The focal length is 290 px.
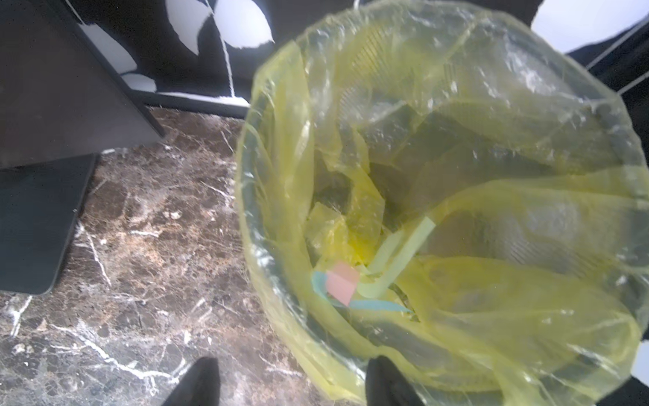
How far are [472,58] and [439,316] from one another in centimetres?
17.1

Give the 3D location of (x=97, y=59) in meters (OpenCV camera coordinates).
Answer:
(-0.136, -0.080, 0.156)

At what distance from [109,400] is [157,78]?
45.0cm

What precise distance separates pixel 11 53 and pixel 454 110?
30.3cm

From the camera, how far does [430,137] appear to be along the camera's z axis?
11.72 inches

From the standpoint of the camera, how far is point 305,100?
19.7 cm

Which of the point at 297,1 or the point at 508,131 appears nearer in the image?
the point at 508,131

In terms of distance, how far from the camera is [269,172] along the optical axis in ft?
0.581

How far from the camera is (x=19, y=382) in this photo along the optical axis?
0.323m

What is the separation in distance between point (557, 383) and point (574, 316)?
3.8 cm

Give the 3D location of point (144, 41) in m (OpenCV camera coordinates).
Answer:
(-0.265, -0.221, 0.390)

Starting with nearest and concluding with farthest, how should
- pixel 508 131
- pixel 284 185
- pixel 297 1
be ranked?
pixel 284 185
pixel 508 131
pixel 297 1

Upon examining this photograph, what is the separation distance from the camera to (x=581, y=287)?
0.578ft

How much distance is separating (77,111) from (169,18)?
247 millimetres

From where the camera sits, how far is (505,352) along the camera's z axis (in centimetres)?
15.8

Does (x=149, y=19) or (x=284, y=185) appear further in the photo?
(x=149, y=19)

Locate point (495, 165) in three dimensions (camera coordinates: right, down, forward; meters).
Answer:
(0.139, -0.029, 0.258)

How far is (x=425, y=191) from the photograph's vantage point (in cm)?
33.5

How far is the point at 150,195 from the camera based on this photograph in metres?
0.419

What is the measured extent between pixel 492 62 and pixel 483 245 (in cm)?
13.1

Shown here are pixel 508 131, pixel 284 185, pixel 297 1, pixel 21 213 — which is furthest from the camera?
pixel 21 213

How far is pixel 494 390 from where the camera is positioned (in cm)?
14.3

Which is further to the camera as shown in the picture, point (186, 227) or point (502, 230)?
point (186, 227)
